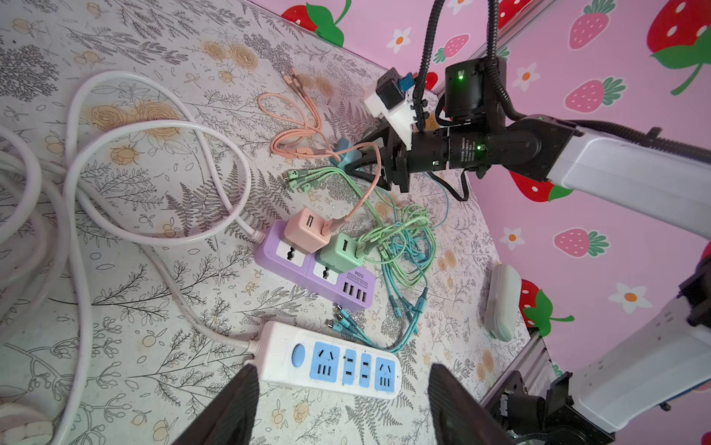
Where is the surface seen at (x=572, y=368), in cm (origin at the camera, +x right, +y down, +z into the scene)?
(56.0, 35.4, 65.7)

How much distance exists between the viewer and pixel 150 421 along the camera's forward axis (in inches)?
7.50

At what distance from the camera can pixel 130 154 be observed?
0.247m

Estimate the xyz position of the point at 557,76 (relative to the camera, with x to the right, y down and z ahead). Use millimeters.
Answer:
(494, -332, 654)

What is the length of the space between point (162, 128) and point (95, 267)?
0.150 meters

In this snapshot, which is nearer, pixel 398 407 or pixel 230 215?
pixel 230 215

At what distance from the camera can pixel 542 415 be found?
16.60 inches

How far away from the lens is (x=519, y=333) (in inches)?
24.96

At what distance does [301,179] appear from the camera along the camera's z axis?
1.194 ft

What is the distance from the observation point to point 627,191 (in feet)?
0.909

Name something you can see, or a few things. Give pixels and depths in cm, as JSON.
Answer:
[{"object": "white strip", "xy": [276, 348], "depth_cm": 24.2}]

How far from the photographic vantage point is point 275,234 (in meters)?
0.281

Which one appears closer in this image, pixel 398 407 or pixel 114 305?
pixel 114 305

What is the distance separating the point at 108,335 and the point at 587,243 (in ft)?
2.863

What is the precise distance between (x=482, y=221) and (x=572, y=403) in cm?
42.9

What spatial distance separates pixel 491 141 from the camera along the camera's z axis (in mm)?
326

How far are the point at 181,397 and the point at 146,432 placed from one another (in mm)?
29

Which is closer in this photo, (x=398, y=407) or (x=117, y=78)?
(x=117, y=78)
